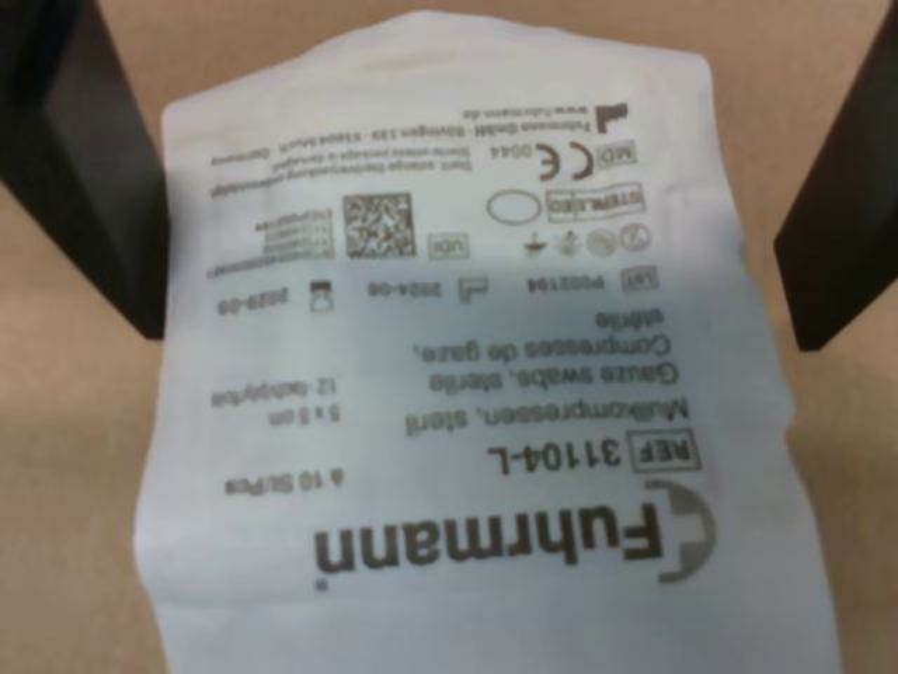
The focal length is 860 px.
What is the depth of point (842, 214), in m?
0.10
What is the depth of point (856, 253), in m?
0.10
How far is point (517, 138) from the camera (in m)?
0.11
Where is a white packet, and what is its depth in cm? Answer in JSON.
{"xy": [474, 403], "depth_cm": 9.2}
